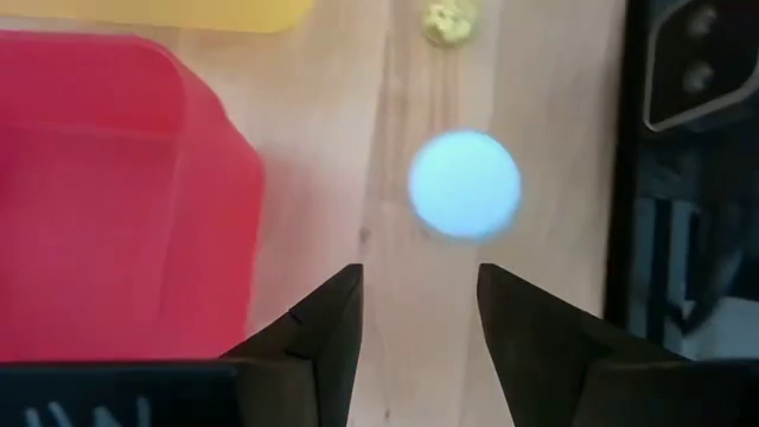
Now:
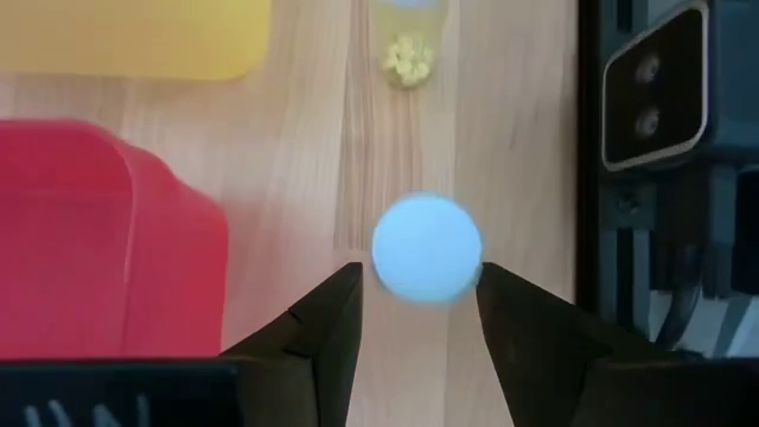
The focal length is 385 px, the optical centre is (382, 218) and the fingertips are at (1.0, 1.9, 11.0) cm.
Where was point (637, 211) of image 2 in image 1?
[678, 179]
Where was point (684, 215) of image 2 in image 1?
[730, 176]
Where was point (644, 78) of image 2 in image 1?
[697, 31]
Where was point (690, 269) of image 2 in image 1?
[735, 231]
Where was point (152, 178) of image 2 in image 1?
[205, 109]
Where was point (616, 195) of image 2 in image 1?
[656, 161]
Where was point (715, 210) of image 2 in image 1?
out of view
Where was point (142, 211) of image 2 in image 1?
[192, 145]
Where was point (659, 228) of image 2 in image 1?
[701, 194]
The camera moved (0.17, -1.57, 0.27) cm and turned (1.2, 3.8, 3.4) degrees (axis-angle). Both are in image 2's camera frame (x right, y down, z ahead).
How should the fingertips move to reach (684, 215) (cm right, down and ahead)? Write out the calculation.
Match in image 1: (730, 176)
Lens distortion: small
Without the rotation = (730, 176) rotated by (-1.2, -3.8, -3.4) degrees = (683, 168)
Shift in y = 168 - 215 = -47 px
Pixels from centre = 168 - 218 = -50 px
Depth = (focal length * move down - pixels from centre * move ahead) / shift = (385 * (-1.57) - (-50) * 0.27) / (-47) = (-604.45 - (-13.5)) / (-47) = -590.95 / (-47) = 12.6 cm
Right of the camera = (x - centre x) * depth / focal length = (684 - 382) * 12.6 / 385 = 9.9 cm
Down from the camera = (y - centre y) * depth / focal length = (215 - 218) * 12.6 / 385 = -0.1 cm
Offset = (right, down, depth) - fingertips = (9.9, -0.1, 12.6) - (1.0, 1.9, 11.0) = (8.9, -2.0, 1.6) cm
Is that point where the fingertips would close? no
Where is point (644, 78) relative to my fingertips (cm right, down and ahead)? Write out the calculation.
Match in image 1: (697, 31)
Lens distortion: small
Without the rotation = (697, 31) rotated by (-1.2, -3.8, -3.4) degrees = (643, 33)
Shift in y = 33 - 78 = -45 px
Pixels from centre = 33 - 218 = -185 px
Depth = (focal length * move down - pixels from centre * move ahead) / shift = (385 * (-1.57) - (-185) * 0.27) / (-45) = (-604.45 - (-49.95)) / (-45) = -554.5 / (-45) = 12.3 cm
Right of the camera = (x - centre x) * depth / focal length = (644 - 382) * 12.3 / 385 = 8.4 cm
Down from the camera = (y - centre y) * depth / focal length = (78 - 218) * 12.3 / 385 = -4.5 cm
Offset = (right, down, depth) - fingertips = (8.4, -4.5, 12.3) - (1.0, 1.9, 11.0) = (7.4, -6.4, 1.3) cm
Is that point where the fingertips would close? no
